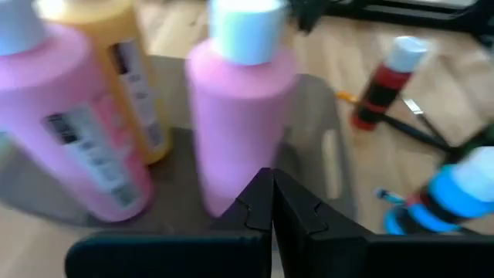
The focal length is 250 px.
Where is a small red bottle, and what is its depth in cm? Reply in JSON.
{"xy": [394, 72], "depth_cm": 23.0}
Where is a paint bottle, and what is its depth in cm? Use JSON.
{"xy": [60, 120], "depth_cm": 10.9}
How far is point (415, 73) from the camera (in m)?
0.364
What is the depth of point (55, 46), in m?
0.103
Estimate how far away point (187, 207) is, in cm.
21.0
